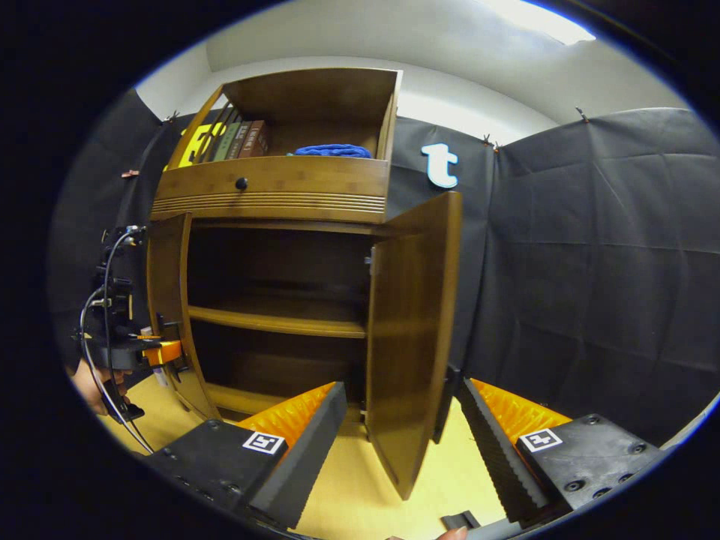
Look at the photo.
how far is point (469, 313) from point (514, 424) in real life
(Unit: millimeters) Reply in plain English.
1107mm
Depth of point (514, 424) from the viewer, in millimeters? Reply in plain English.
About 68mm from the camera.
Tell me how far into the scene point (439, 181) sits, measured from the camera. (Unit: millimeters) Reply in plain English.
982mm from the camera.
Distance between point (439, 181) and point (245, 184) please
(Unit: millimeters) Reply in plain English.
869mm or so.
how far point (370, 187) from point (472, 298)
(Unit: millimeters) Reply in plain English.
About 896mm apart.
